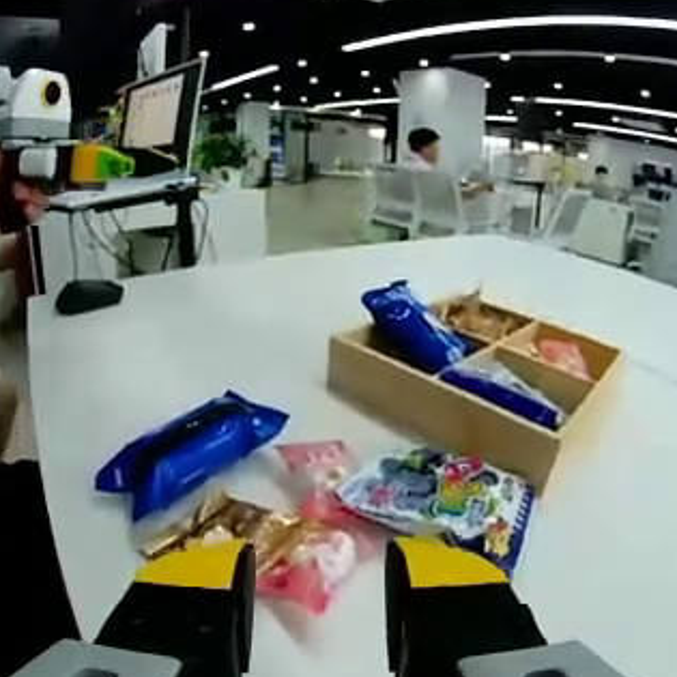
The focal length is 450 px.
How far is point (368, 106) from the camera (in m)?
4.908
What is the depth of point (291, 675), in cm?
15.0
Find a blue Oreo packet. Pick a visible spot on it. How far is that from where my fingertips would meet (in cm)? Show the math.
Where the fingertips would meet: at (358, 520), depth ≈ 12.8 cm
Blue Oreo packet: at (203, 441), depth ≈ 24.7 cm
Ahead = object depth − fingertip depth = 24.7 − 12.8 = 11.9 cm
Right of the fingertips ≈ -7.8 cm
Down from the fingertips ≈ 0.5 cm
Distance = √(ahead² + right² + down²) = √(11.9² + (-7.8)² + 0.5²) = 14.2 cm
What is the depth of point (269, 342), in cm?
46.9
